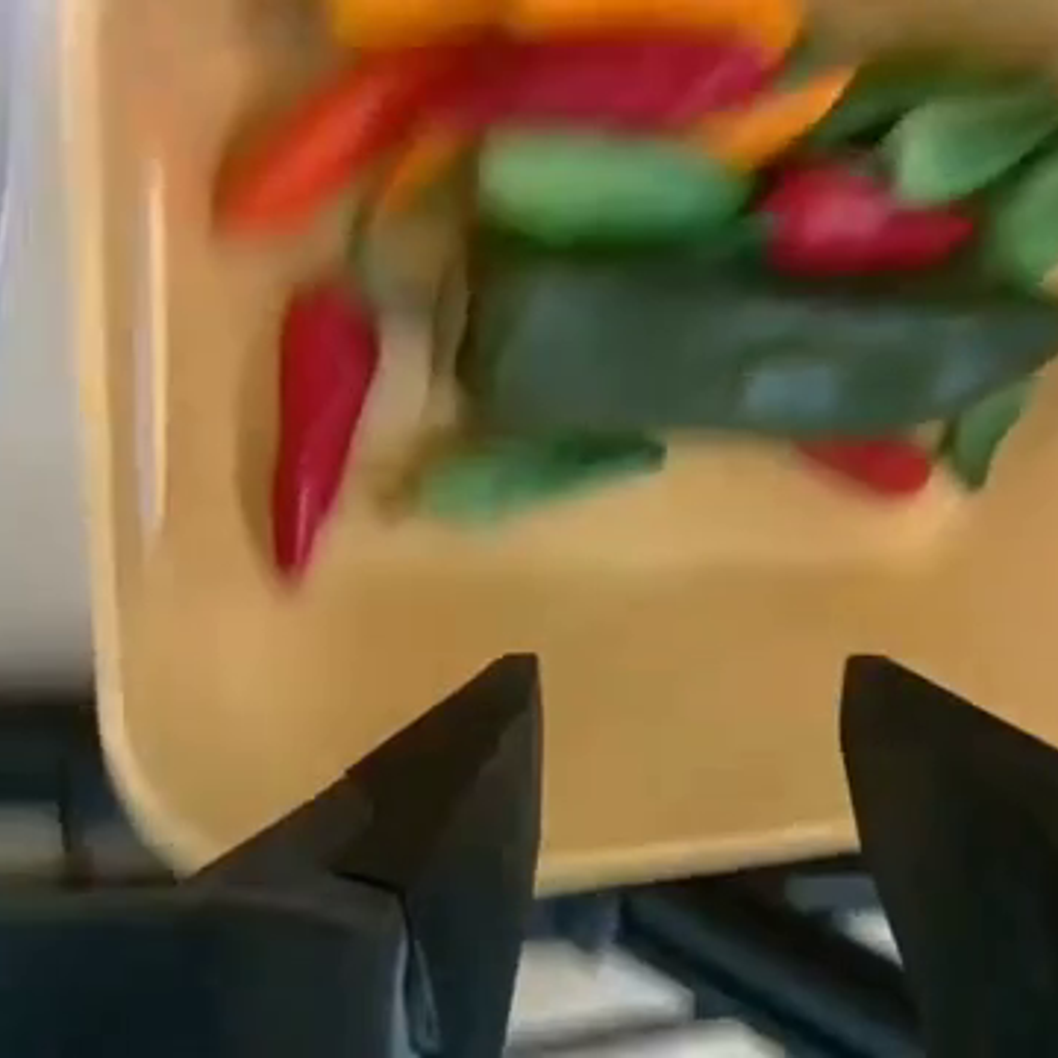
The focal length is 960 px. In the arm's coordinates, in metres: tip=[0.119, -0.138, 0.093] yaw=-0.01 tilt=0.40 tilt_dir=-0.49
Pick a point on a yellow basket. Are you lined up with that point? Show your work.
Yellow basket: at (627, 633)
Going straight down, the gripper lands at: (520, 454)
Gap right in the picture: about 0.023 m
Gap up in the picture: about -0.048 m
Picture right, in the arm's axes = (cos(yaw), sin(yaw)) = (cos(-0.01), sin(-0.01)) = (1.000, -0.010)
Picture up, in the arm's axes = (-sin(yaw), cos(yaw)) = (0.010, 1.000)
Move = gap right * picture right + gap up * picture up = 0.023 * (1.000, -0.010) + (-0.048) * (0.010, 1.000) = (0.023, -0.048) m
Goal = tip + move = (0.119, -0.138) + (0.023, -0.048) = (0.142, -0.186) m
Distance to move = sqrt(0.023^2 + (-0.048)^2) = 0.053 m
Lined up (within 0.02 m)? 0.053 >= 0.02, so no
